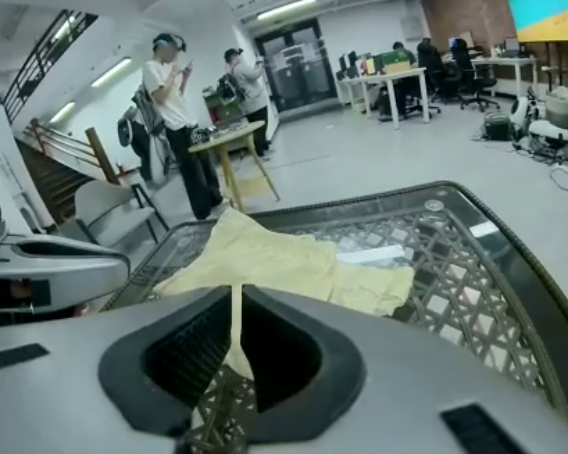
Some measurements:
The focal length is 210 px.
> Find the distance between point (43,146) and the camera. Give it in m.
2.56
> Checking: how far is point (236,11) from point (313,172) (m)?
3.90
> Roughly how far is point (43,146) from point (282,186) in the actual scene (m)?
5.45
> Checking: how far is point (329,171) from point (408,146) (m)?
0.99
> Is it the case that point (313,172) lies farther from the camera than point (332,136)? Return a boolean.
false
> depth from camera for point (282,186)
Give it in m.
2.11
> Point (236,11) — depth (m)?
2.78
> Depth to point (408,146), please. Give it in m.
2.15
